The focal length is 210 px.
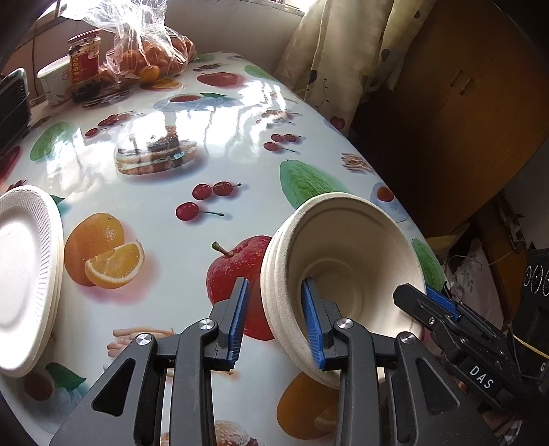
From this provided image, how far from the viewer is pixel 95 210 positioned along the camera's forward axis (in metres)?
0.139

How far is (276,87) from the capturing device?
35.4 cm

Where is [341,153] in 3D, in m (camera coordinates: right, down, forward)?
(0.103, -0.115, 0.291)

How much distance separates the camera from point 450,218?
2.175 ft

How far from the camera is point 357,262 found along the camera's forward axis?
0.165m

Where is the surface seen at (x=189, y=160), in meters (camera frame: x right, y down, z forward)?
(-0.088, -0.073, 0.201)

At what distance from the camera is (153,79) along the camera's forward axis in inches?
10.36

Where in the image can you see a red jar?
(84, 55)

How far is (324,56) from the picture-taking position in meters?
0.389

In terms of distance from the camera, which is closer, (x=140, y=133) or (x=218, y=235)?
(x=218, y=235)

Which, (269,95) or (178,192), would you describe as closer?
(178,192)

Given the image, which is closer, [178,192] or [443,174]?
[178,192]

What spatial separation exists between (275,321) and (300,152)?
228 millimetres

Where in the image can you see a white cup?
[51,82]

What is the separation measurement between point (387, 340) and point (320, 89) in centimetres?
57.3

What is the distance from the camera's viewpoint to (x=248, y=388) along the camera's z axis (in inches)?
4.55

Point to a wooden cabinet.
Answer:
(456,113)

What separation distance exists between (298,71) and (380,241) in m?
0.688

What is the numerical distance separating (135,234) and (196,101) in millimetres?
238

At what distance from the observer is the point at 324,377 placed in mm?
82
